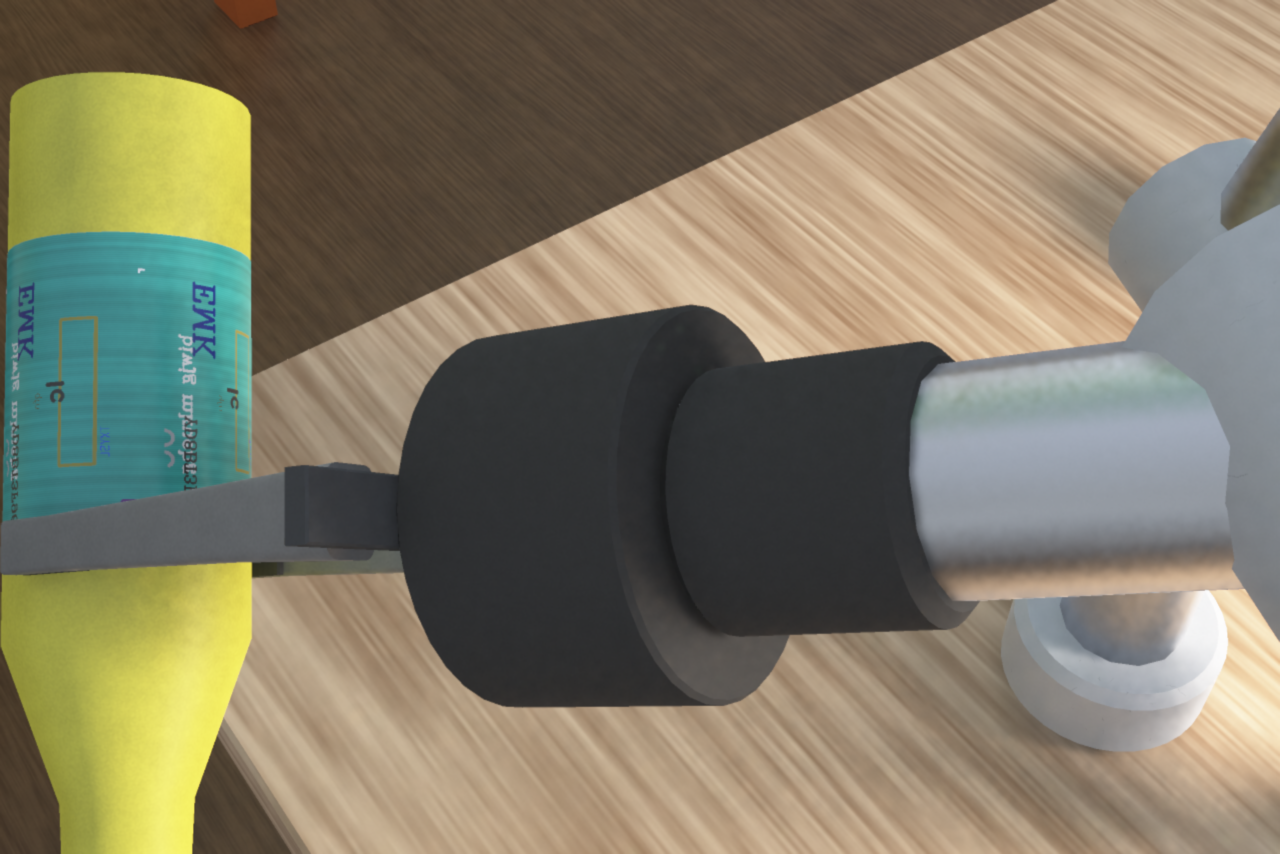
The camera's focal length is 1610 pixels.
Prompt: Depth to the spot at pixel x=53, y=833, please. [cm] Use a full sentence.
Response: The image puts the spot at pixel x=53, y=833 at a depth of 135.6 cm.

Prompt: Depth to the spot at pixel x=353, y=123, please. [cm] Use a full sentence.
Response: The image puts the spot at pixel x=353, y=123 at a depth of 200.8 cm.

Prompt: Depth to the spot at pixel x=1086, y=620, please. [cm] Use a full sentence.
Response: The image puts the spot at pixel x=1086, y=620 at a depth of 55.1 cm.

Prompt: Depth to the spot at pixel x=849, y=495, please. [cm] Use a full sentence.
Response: The image puts the spot at pixel x=849, y=495 at a depth of 27.6 cm.

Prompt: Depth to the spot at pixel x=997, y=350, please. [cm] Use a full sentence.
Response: The image puts the spot at pixel x=997, y=350 at a depth of 70.6 cm.

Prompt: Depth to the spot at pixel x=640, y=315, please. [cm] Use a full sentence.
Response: The image puts the spot at pixel x=640, y=315 at a depth of 31.4 cm.

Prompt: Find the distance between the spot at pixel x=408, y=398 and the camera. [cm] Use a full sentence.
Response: The spot at pixel x=408, y=398 sits 68.5 cm from the camera.

